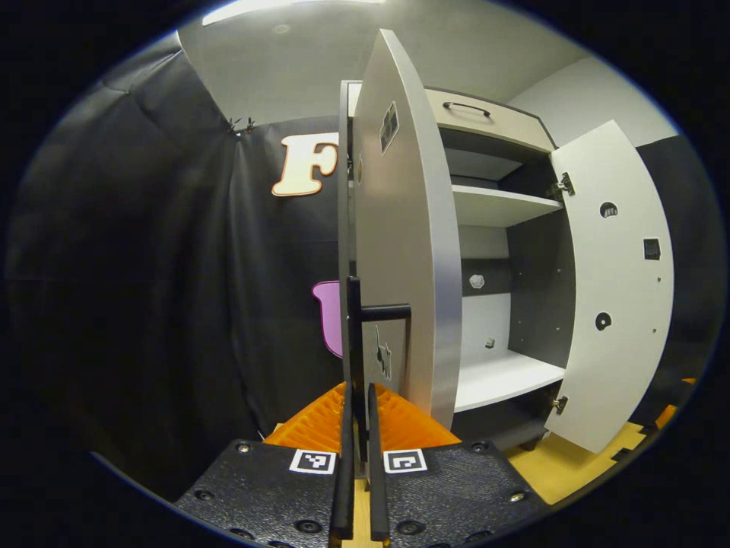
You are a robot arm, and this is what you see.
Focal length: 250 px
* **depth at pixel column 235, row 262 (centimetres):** 64.4
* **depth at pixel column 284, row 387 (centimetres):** 66.4
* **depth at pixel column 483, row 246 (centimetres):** 61.5
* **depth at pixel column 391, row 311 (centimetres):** 13.1
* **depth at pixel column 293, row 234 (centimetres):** 66.6
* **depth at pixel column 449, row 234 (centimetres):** 11.3
